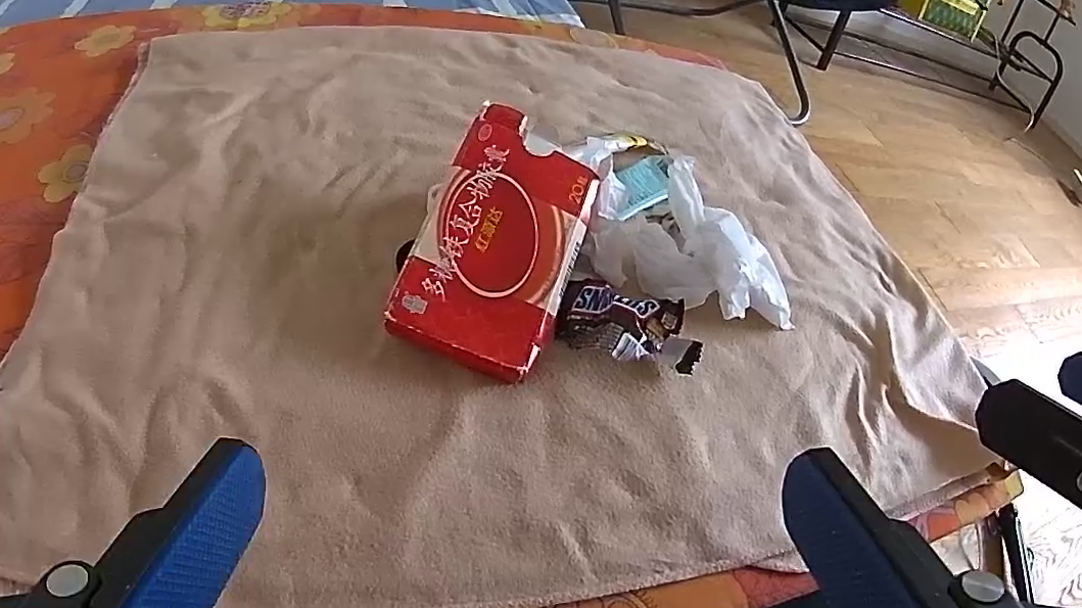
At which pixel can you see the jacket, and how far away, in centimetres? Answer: No jacket visible
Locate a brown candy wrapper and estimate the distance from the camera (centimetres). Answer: (622, 321), 33.6 centimeters
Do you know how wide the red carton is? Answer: 8.3 centimeters
